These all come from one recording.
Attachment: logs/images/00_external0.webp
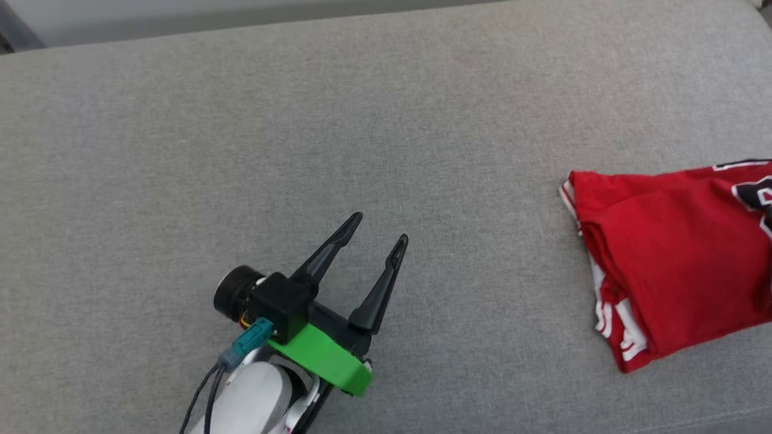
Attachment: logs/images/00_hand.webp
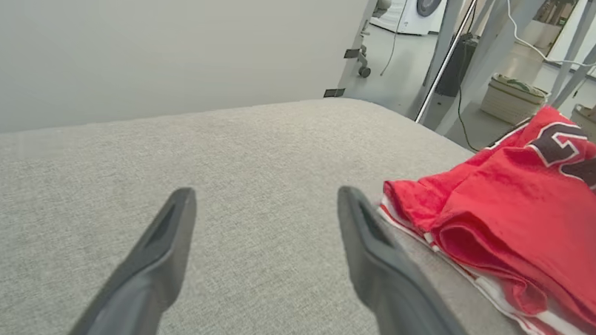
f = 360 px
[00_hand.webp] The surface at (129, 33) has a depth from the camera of 50 cm.
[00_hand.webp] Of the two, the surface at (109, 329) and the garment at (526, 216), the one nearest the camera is the surface at (109, 329).
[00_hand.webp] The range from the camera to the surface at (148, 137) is 34 cm.
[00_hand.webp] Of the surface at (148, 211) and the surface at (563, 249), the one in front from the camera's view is the surface at (148, 211).
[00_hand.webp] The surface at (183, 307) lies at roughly 19 cm from the camera.
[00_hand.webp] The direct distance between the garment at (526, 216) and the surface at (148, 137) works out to 34 cm.
